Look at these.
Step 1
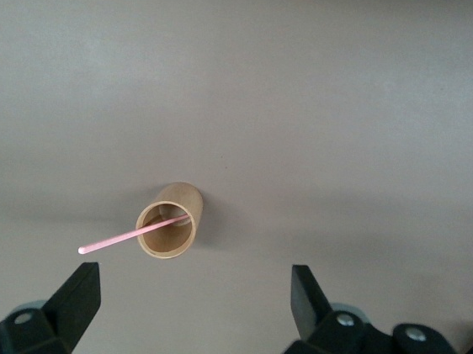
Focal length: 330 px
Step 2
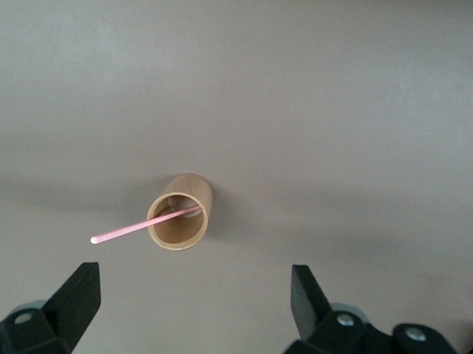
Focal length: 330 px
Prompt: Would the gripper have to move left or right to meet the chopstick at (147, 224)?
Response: Left.

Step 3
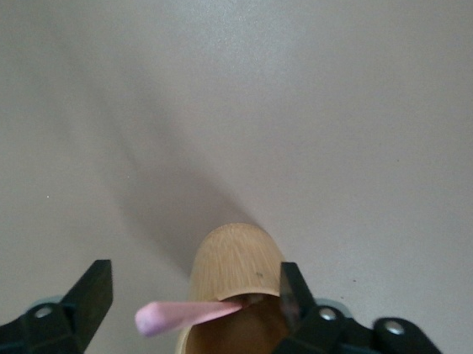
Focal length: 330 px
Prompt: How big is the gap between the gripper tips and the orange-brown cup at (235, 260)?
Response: 4.8 centimeters.

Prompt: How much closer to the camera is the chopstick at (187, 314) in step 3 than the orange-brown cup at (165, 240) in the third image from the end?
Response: 37.1 centimeters.

